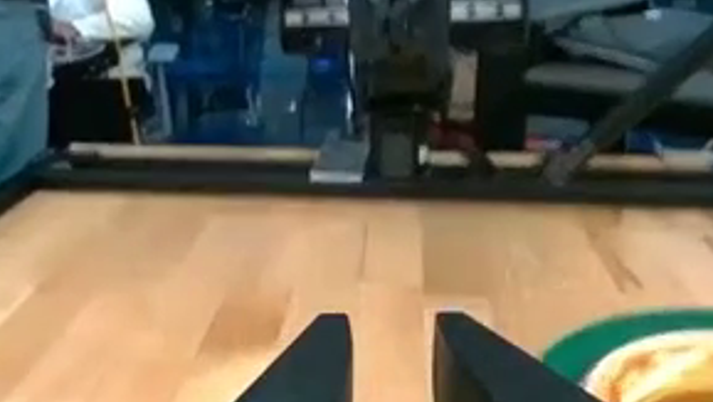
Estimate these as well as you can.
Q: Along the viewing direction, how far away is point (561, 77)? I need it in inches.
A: around 42.4 in
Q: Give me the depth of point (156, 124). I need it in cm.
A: around 276.4 cm
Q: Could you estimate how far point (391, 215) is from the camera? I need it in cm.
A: around 73.1 cm
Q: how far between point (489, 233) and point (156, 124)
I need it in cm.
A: around 224.3 cm
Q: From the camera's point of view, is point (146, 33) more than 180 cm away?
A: yes
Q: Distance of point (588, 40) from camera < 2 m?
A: yes
